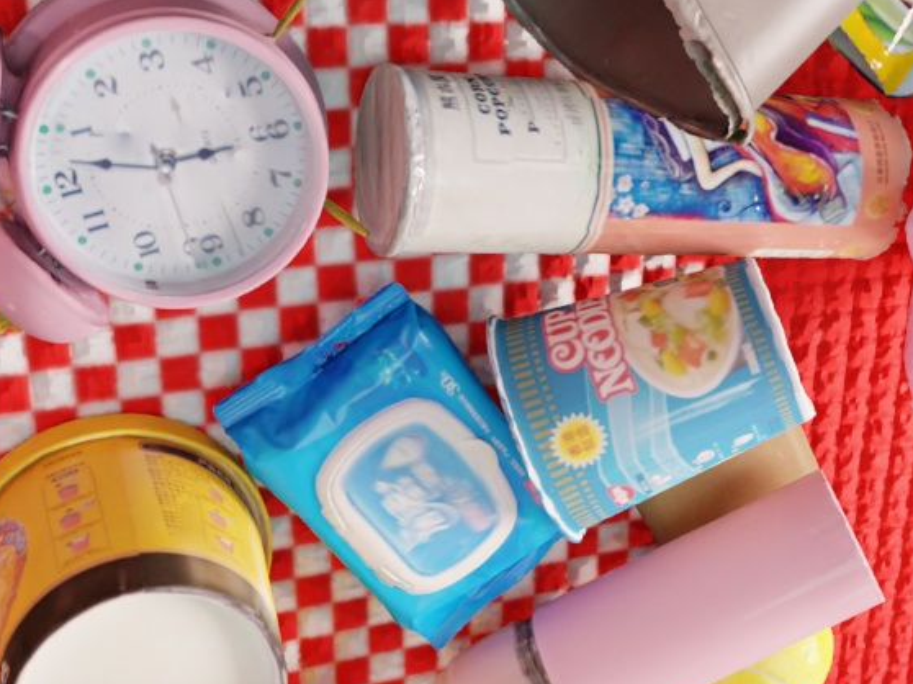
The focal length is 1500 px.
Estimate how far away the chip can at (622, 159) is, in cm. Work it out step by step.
Opposite edges: (352, 159), (910, 159)
Real size parallel to the image plane ≈ 22.1 cm
Apparent size = 910 - 352 = 558 px
Distance from the camera = focal length * real size / apparent size = 1500 * 22.1 / 558 = 59.4 cm
